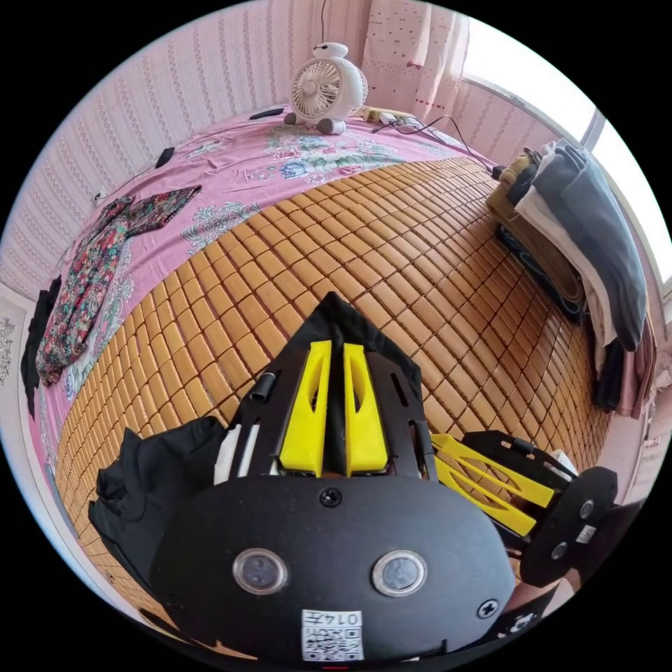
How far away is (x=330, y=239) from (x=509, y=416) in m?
0.311

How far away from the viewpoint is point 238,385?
17.5 cm

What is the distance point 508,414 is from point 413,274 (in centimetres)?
20.7

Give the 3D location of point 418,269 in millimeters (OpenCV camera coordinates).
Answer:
(96, -89, 221)

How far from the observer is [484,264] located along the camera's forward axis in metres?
0.233

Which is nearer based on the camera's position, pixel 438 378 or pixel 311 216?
pixel 438 378

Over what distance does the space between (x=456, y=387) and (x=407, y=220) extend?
236mm

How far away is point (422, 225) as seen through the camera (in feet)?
0.812

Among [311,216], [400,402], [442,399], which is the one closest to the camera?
[400,402]

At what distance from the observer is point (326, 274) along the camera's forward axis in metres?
0.213

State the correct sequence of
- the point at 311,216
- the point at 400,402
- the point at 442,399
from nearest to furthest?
1. the point at 400,402
2. the point at 442,399
3. the point at 311,216

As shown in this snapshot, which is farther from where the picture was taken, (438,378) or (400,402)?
(438,378)

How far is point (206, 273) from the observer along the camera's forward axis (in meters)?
0.210

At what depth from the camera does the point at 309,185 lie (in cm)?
26.7

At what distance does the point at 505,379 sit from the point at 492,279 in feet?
0.470

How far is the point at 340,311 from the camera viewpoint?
198 mm

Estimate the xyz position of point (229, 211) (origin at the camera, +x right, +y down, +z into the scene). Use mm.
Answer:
(-176, -210, 246)

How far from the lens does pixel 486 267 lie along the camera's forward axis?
23.2 cm

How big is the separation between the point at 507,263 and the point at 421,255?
0.174m

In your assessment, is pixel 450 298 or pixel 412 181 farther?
pixel 412 181

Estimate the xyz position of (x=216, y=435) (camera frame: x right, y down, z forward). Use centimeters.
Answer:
(-11.2, 8.4, 14.7)

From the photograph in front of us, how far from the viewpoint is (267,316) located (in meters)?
0.196

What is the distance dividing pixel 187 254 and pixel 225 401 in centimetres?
22.4
